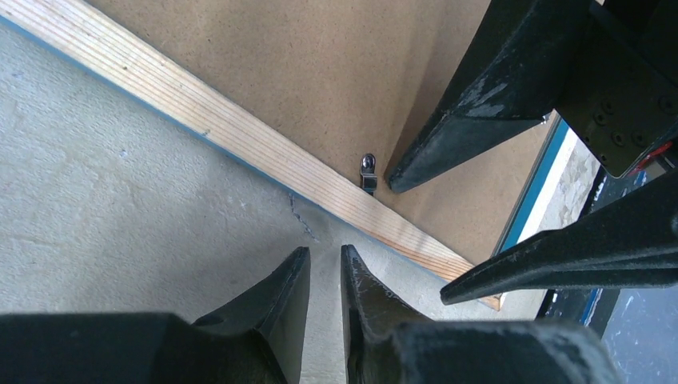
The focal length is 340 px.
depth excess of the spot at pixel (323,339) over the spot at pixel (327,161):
2.5 centimeters.
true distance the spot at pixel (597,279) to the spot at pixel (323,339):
11.6 centimeters.
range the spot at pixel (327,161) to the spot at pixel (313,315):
7.3 centimeters.
